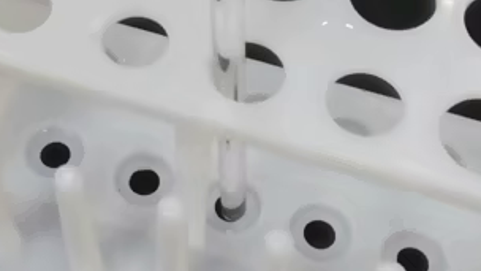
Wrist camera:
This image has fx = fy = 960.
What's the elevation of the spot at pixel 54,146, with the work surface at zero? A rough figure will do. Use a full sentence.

Measured up from the work surface, the spot at pixel 54,146 is at 0 inches.

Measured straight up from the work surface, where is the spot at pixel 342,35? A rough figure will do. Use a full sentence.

Relative to the work surface, the height of the spot at pixel 342,35 is 3 inches.

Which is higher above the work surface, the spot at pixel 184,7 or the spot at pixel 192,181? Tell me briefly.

The one that's higher is the spot at pixel 184,7.

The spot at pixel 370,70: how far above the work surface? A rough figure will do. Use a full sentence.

Relative to the work surface, the height of the spot at pixel 370,70 is 3 inches.

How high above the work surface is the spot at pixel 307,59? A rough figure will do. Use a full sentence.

Measured up from the work surface, the spot at pixel 307,59 is at 3 inches.

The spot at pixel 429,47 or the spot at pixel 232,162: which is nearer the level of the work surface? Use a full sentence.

Of the spot at pixel 429,47 and the spot at pixel 232,162, the spot at pixel 232,162 is lower.

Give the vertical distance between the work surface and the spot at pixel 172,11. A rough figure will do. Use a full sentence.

Relative to the work surface, the height of the spot at pixel 172,11 is 3 inches.

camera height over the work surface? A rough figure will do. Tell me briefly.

The lens's height over the work surface is 11 inches.

